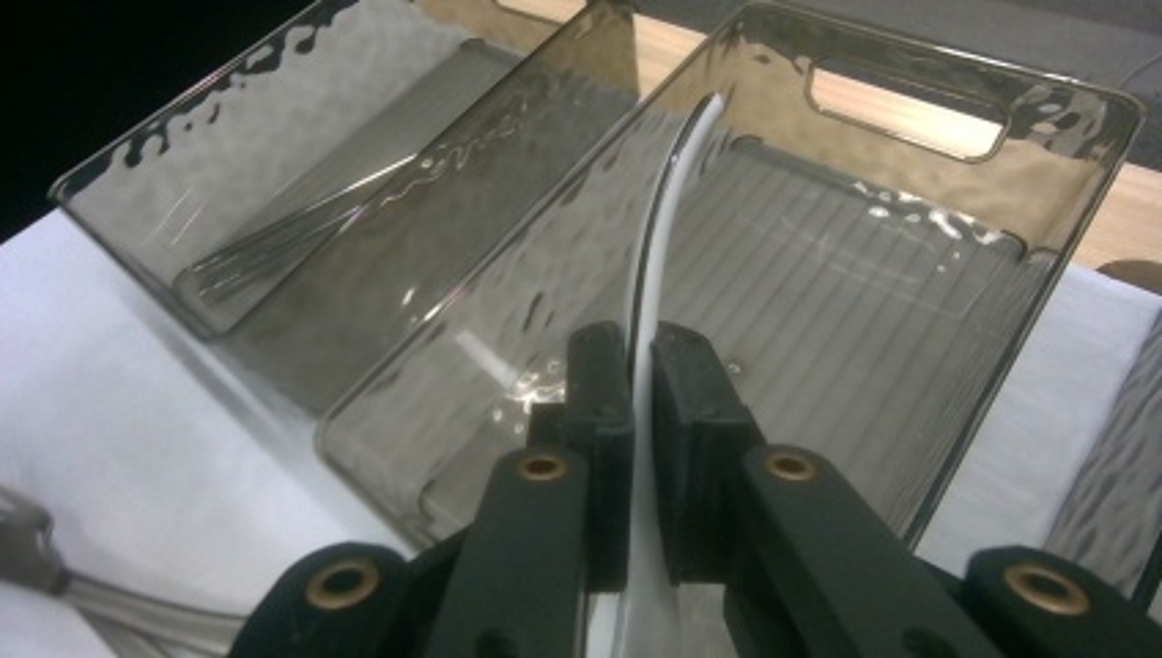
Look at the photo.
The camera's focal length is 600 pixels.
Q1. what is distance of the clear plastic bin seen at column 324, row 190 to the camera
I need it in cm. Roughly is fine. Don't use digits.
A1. Thirty-six centimetres.

